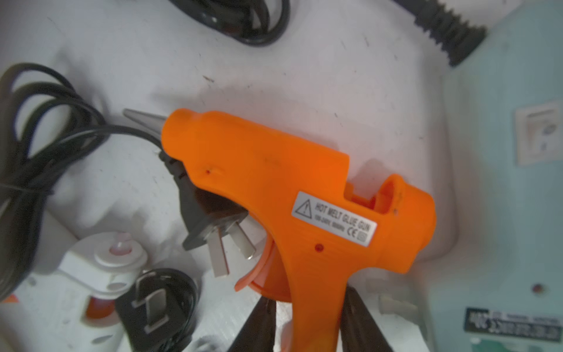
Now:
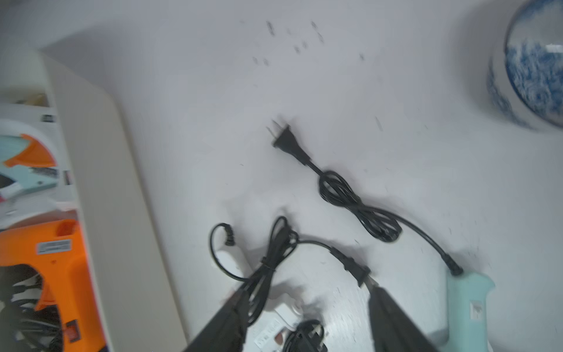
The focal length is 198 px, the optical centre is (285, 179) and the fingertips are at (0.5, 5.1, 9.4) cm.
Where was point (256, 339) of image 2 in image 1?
[52, 327]
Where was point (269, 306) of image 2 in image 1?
[43, 263]
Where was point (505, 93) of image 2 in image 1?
out of view
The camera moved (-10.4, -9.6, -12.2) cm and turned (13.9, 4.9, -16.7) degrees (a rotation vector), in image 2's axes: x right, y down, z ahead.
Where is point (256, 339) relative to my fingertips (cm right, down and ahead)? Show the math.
In image 1: (52, 327)
Lens distortion: small
Corrected for the turn = (52, 327) rotated by (-13.9, -4.9, 16.7) degrees = (-110, 335)
Shift in x = -110 - 256 = -366 px
Pixels from centre = -110 - 285 = -395 px
Depth = (focal length * move right - pixels from centre * move ahead) / shift = (198 * (-10.4) - (-395) * (-12.2)) / (-366) = (-2059.2 - 4819) / (-366) = -6878.2 / (-366) = 18.8 cm
Right of the camera: about -2.9 cm
Down from the camera: about 14.2 cm
From the fingertips = (right, down, depth) - fingertips = (-2.9, 14.2, 18.8) - (0.5, 5.1, 9.4) = (-3.4, 9.1, 9.4) cm
Would the fingertips close on that exact spot? no
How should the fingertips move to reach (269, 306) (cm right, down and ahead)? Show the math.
In image 1: (43, 263)
Lens distortion: small
Corrected for the turn = (43, 263) rotated by (-13.9, -4.9, 16.7) degrees = (-61, 243)
Shift in x = -61 - 269 = -330 px
Pixels from centre = -61 - 285 = -346 px
Depth = (focal length * move right - pixels from centre * move ahead) / shift = (198 * (-10.4) - (-346) * (-12.2)) / (-330) = (-2059.2 - 4221.2) / (-330) = -6280.4 / (-330) = 19.0 cm
Right of the camera: about -1.6 cm
Down from the camera: about 11.3 cm
From the fingertips = (right, down, depth) - fingertips = (-1.6, 11.3, 19.0) - (0.5, 5.1, 9.4) = (-2.1, 6.2, 9.6) cm
Would the fingertips close on that exact spot? no
